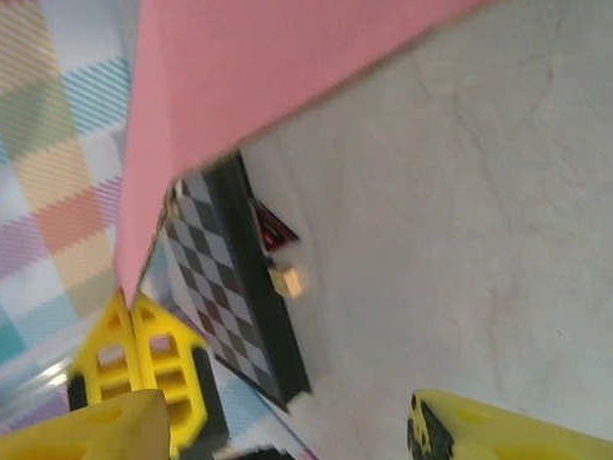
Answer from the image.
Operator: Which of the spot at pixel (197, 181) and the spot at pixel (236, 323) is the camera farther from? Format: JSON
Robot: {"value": "spot at pixel (236, 323)"}
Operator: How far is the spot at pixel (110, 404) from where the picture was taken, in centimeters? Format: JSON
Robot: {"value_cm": 8.1}
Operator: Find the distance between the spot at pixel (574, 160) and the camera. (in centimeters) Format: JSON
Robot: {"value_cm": 25.4}
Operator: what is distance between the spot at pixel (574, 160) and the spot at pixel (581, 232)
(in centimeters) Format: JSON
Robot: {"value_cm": 4.2}
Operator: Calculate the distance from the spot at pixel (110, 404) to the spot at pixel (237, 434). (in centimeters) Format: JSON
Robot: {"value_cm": 80.6}
